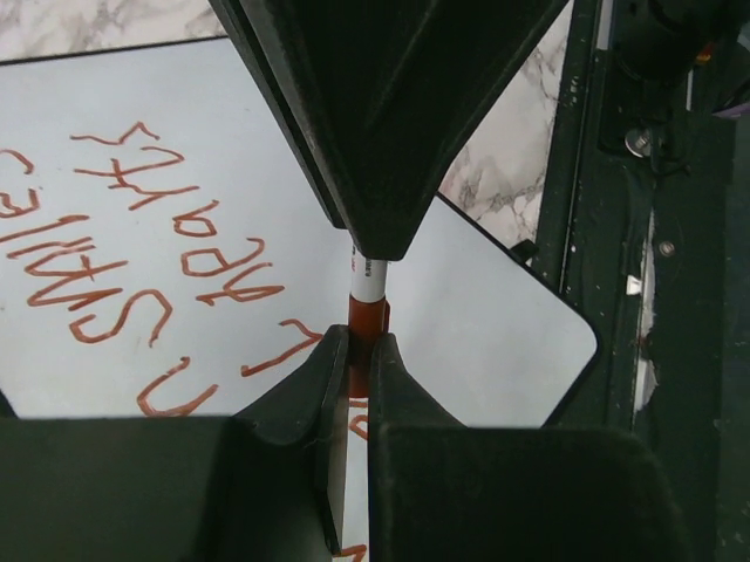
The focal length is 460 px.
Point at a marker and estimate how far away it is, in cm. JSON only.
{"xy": [368, 307], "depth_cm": 13.6}
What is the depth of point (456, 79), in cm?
9.4
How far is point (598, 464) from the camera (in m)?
0.03
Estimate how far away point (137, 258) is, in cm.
24.8
